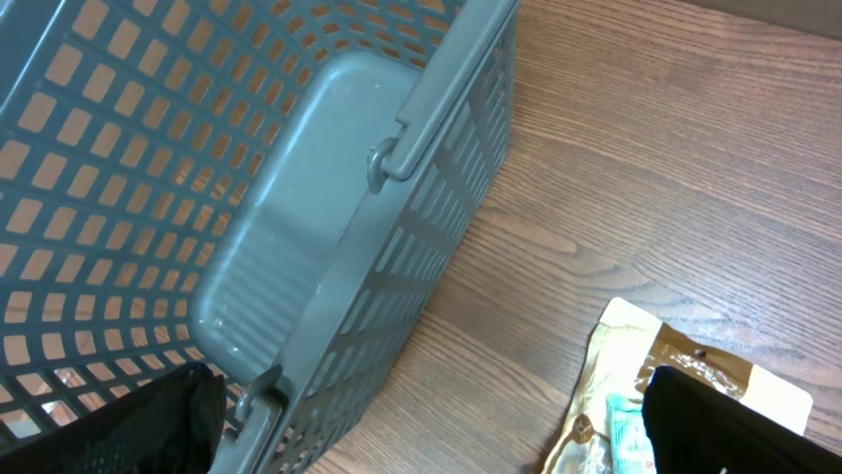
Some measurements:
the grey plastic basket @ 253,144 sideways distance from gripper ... Left 17.4 centimeters.
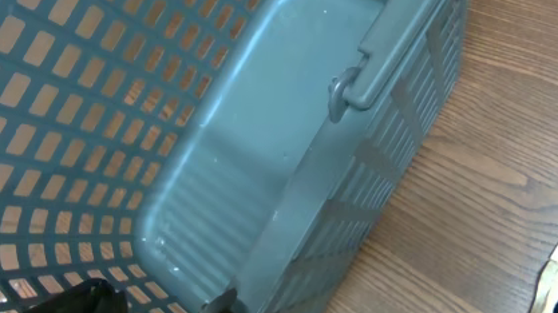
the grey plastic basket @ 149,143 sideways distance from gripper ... Left 18.4 centimeters.
